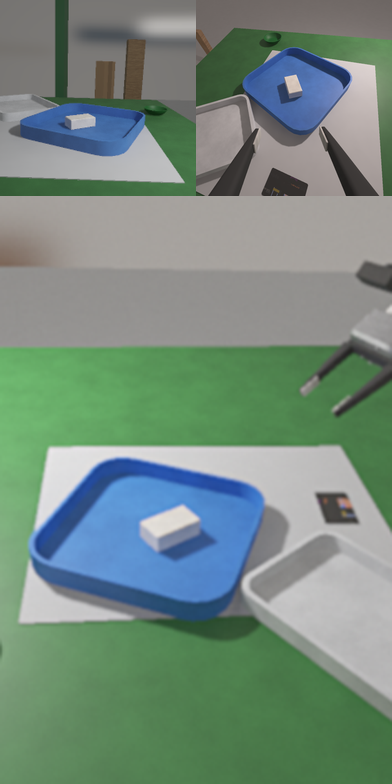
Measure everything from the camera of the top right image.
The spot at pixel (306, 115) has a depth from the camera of 14.5 inches.
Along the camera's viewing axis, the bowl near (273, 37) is 24.4 inches out.
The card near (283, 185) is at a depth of 10.9 inches.
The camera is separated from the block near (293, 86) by 15.7 inches.
